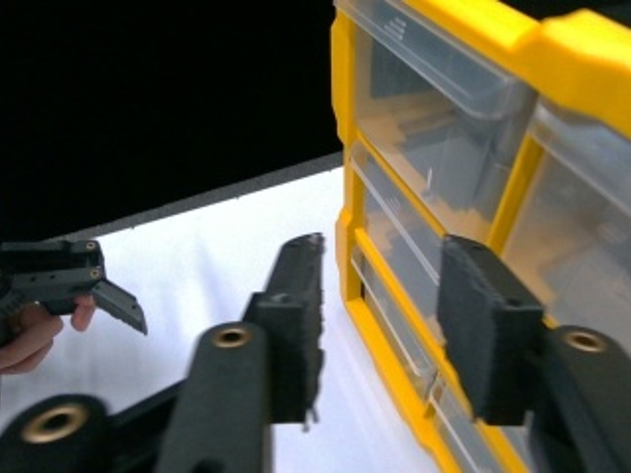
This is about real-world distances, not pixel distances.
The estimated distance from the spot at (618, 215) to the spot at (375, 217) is 18 centimetres.
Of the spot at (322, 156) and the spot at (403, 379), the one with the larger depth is the spot at (322, 156).
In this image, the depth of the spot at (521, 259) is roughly 16 centimetres.
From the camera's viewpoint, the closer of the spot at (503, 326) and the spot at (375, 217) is the spot at (503, 326).
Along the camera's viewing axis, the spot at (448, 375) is 25 centimetres out.
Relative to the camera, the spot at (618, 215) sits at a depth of 12 centimetres.
